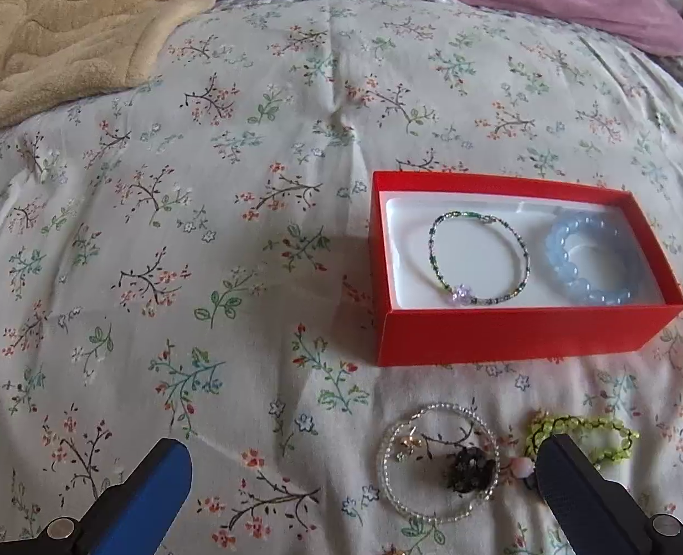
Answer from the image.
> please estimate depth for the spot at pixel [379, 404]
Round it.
0.20 meters.
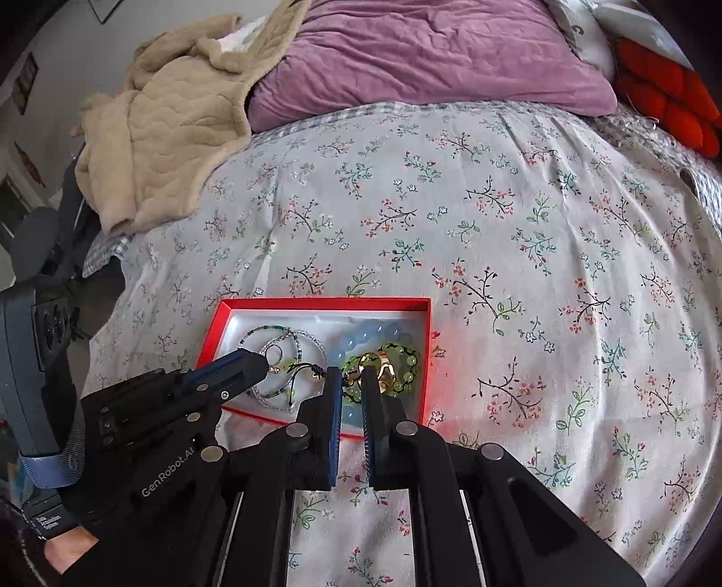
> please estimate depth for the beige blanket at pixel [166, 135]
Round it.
0.49 meters.
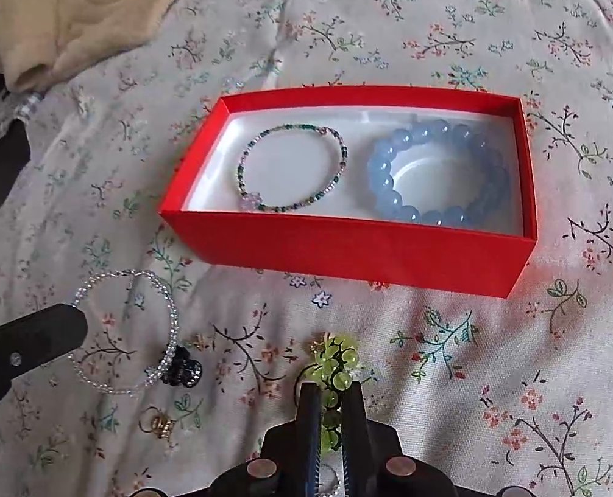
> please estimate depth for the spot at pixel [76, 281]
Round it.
0.26 meters.
